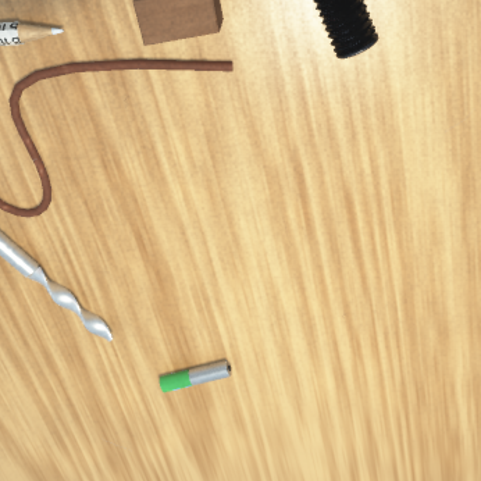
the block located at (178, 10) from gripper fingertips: 7.8 inches
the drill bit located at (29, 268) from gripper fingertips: 10.8 inches
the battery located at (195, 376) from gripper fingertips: 11.5 inches
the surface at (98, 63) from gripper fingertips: 9.1 inches
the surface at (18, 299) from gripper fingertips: 11.8 inches
